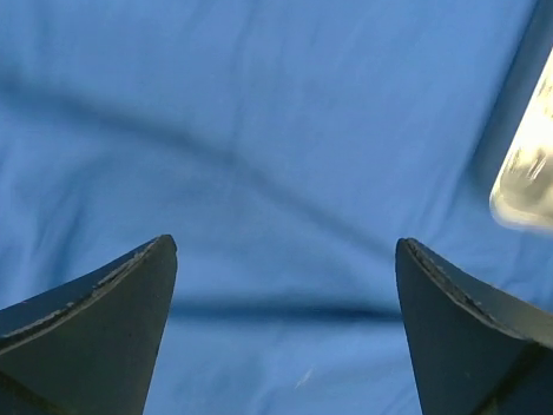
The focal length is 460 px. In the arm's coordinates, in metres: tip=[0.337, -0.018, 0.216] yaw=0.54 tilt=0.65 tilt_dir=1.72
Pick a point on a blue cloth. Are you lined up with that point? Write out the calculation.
Blue cloth: at (262, 84)
Where the gripper would land, going straight down: (220, 137)
Gap right in the image ≈ 0.032 m
Gap up in the image ≈ 0.037 m
Image right, in the arm's axes = (cos(yaw), sin(yaw)) = (cos(0.54), sin(0.54)) = (0.858, 0.514)
Image up, in the arm's axes = (-sin(yaw), cos(yaw)) = (-0.514, 0.858)
Move = gap right * image right + gap up * image up = 0.032 * (0.858, 0.514) + 0.037 * (-0.514, 0.858) = (0.008, 0.048) m
New position = tip + move = (0.337, -0.018) + (0.008, 0.048) = (0.345, 0.030) m
Length of the move = sqrt(0.008^2 + 0.048^2) = 0.049 m
Lined up (within 0.02 m)? 0.049 >= 0.02, so no
